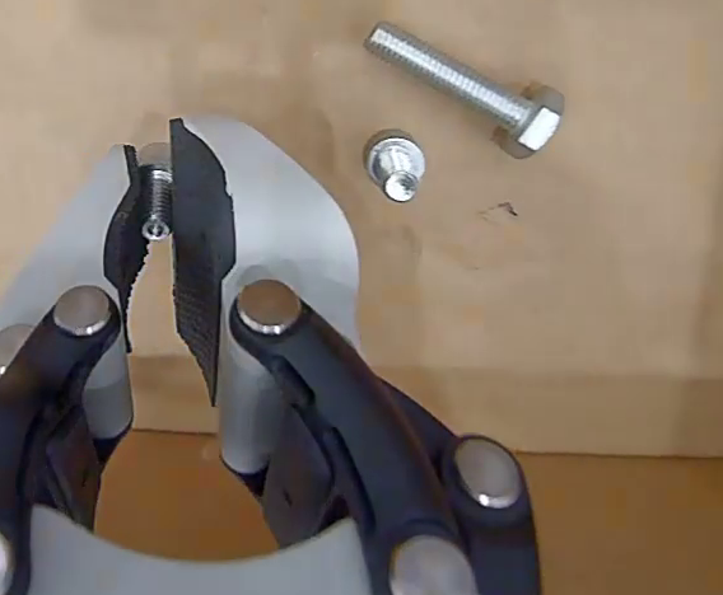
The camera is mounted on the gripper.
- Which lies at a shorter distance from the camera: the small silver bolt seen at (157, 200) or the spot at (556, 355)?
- From the camera's viewpoint, the closer of the small silver bolt seen at (157, 200) and the spot at (556, 355) is the small silver bolt seen at (157, 200).
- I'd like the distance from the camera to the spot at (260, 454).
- In this image, the depth of the spot at (260, 454) is roughly 9.6 centimetres.
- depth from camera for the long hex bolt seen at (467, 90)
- Along the camera's viewing axis, the long hex bolt seen at (467, 90) is 12.5 centimetres out.
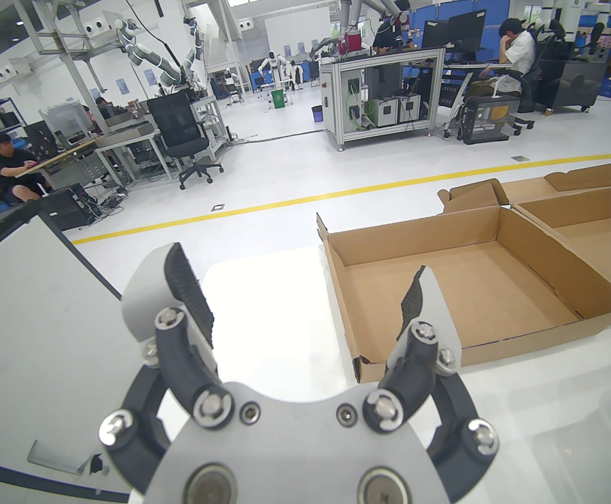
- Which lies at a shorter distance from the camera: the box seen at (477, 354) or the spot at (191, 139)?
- From the camera's viewpoint, the closer of the box seen at (477, 354) and the spot at (191, 139) is the box seen at (477, 354).
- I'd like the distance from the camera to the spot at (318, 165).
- In this image, the depth of the spot at (318, 165) is roughly 263.0 centimetres.
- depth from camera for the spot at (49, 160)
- Along the camera's viewing axis, the spot at (49, 160) is 238.5 centimetres out.
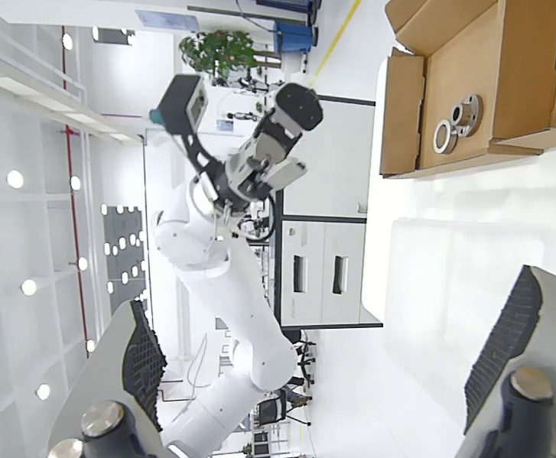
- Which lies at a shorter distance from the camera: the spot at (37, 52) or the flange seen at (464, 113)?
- From the camera's viewpoint, the closer of the spot at (37, 52) and the flange seen at (464, 113) is the flange seen at (464, 113).
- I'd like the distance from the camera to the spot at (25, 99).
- In this image, the depth of the spot at (25, 99) is roughly 494.4 centimetres.
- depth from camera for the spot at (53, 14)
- Along the camera's viewing axis, the spot at (53, 14) is 447.6 centimetres out.
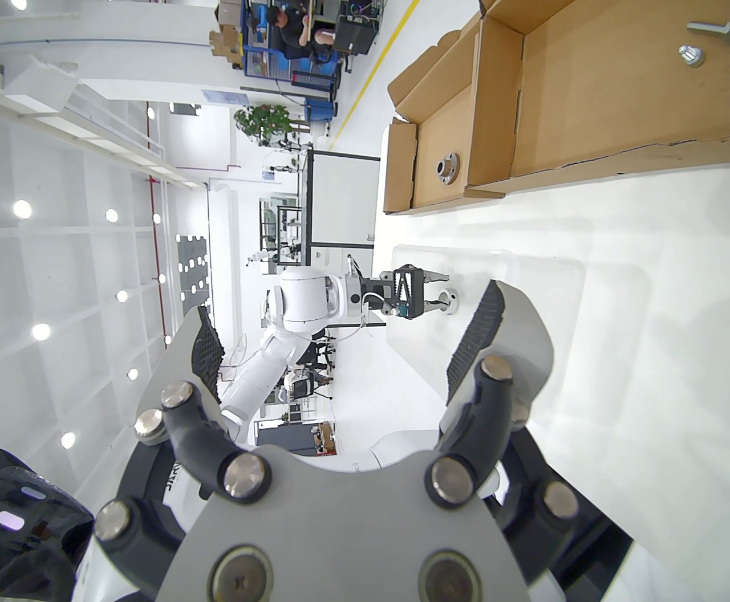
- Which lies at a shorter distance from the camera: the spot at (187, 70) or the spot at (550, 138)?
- From the camera's viewpoint, the closer of the spot at (187, 70) and the spot at (550, 138) is the spot at (550, 138).
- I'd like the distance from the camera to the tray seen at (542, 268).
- In this image, the depth of the tray seen at (542, 268) is roughly 32.0 centimetres.
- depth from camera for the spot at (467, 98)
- Along the camera's viewing axis, the spot at (467, 98) is 44.9 centimetres out.
